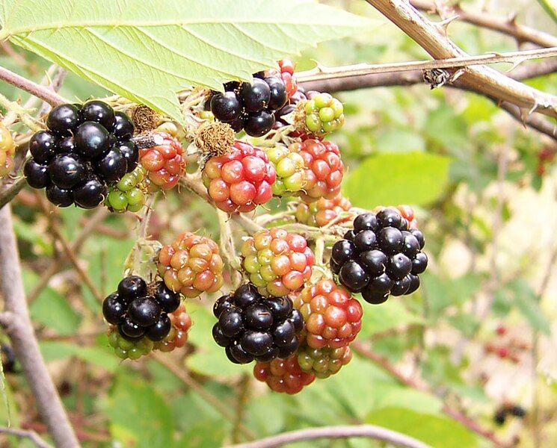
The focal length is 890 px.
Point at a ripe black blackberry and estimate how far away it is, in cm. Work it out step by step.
Position in the image: (81, 154)
Edges: (38, 188), (126, 116)
Size in pixels = √((126 - 38)² + (188 - 116)²) = 114 px
Physical size ≈ 2.1 cm
Depth = focal length · physical size / size in pixels = 890 · 2.1 / 114 = 16.4 cm
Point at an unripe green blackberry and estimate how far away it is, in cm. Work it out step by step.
Position in the image: (323, 360)
Edges: (297, 361), (351, 358)
Size in pixels = √((351 - 297)² + (361 - 358)²) = 54 px
Physical size ≈ 1.2 cm
Depth = focal length · physical size / size in pixels = 890 · 1.2 / 54 = 19.8 cm
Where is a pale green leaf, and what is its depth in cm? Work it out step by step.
Position in the image: (398, 179)
Edges: (344, 188), (448, 171)
Size in pixels = √((448 - 344)² + (188 - 171)²) = 105 px
Physical size ≈ 3.4 cm
Depth = focal length · physical size / size in pixels = 890 · 3.4 / 105 = 28.8 cm
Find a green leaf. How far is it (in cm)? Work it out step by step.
Position in the image: (424, 428)
Edges: (370, 413), (476, 441)
Size in pixels = √((476 - 370)² + (441 - 413)²) = 110 px
Physical size ≈ 3.5 cm
Depth = focal length · physical size / size in pixels = 890 · 3.5 / 110 = 28.3 cm
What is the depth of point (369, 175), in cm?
28.2
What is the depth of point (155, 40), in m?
0.162
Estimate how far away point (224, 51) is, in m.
0.161
